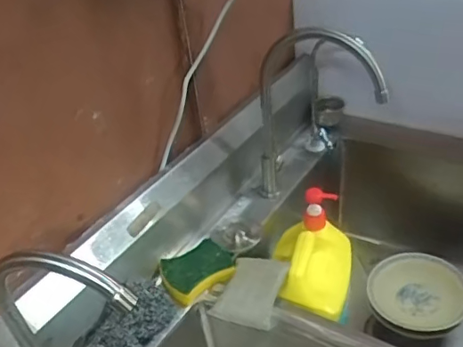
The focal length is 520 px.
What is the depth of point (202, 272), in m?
0.785
